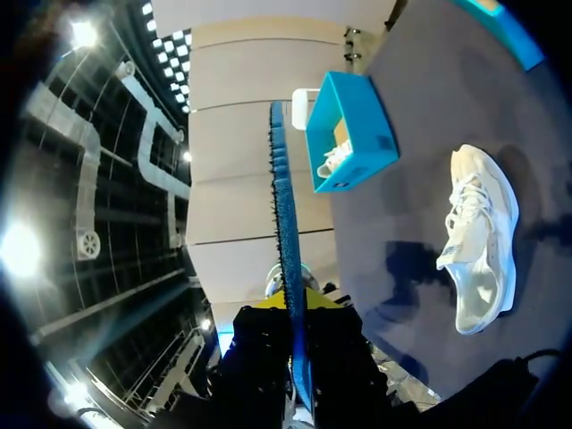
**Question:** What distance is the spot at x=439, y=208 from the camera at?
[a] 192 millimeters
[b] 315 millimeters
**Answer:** b

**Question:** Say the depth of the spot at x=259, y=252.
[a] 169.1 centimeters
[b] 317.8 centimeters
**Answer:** a

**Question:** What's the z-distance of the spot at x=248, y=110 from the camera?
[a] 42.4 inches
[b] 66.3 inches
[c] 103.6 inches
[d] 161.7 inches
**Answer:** b

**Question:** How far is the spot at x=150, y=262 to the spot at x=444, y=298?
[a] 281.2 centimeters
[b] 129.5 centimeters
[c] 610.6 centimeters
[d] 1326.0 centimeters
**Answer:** c

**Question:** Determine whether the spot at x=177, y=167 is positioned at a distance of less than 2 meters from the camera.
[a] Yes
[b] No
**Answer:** b

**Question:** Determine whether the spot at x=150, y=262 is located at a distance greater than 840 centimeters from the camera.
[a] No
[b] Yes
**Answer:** a

